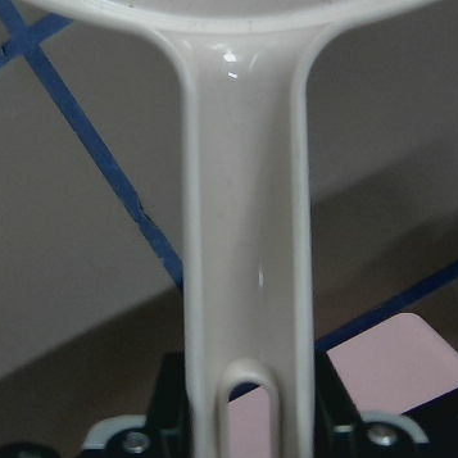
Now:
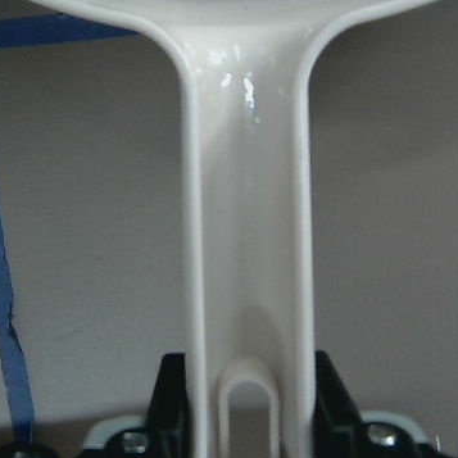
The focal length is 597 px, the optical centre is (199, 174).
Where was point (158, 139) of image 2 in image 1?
hidden
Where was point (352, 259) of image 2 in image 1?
[346, 62]
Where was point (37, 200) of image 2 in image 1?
[123, 121]
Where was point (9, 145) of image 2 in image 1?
[89, 93]
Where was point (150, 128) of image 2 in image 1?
hidden
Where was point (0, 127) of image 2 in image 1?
[78, 84]
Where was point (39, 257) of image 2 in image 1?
[141, 159]
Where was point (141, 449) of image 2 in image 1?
on the gripper
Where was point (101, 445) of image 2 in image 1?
on the gripper
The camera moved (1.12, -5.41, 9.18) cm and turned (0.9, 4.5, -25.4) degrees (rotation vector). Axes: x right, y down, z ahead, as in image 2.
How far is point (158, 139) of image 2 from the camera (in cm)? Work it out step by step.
Match in image 1: hidden, so can't triangulate
Estimated depth ≈ 22.3 cm
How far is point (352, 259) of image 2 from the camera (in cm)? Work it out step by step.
Match in image 1: (346, 62)
Lens distortion: small
With the camera's turn undone = (346, 62) rotated by (-0.9, -4.5, 25.4) degrees = (329, 136)
Parallax in y = 136 - 259 = -123 px
Pixels from centre = 136 - 174 = -38 px
Depth = (focal length × move down - pixels from centre × move ahead) / parallax = (597 × (-5.41) - (-38) × 9.18) / (-123) = (-3229.77 - (-348.84)) / (-123) = -2880.93 / (-123) = 23.4 cm
